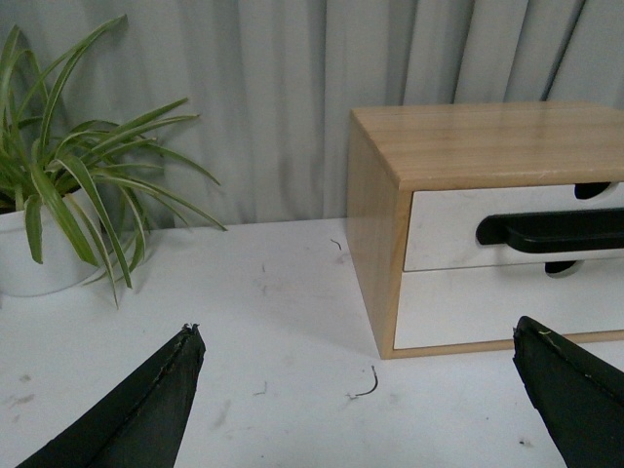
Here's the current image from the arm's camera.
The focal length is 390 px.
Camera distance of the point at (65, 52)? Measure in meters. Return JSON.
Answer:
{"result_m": 0.497}
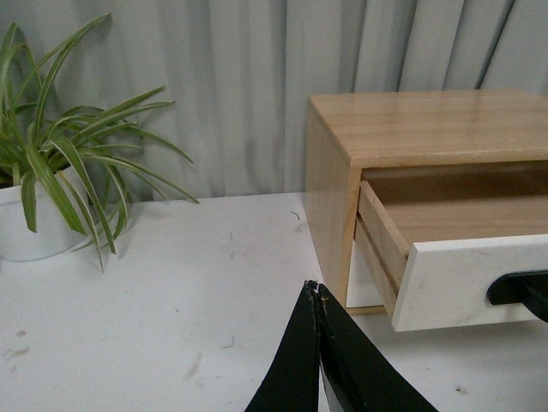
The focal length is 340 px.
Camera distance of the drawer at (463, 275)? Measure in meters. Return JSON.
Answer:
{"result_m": 0.223}
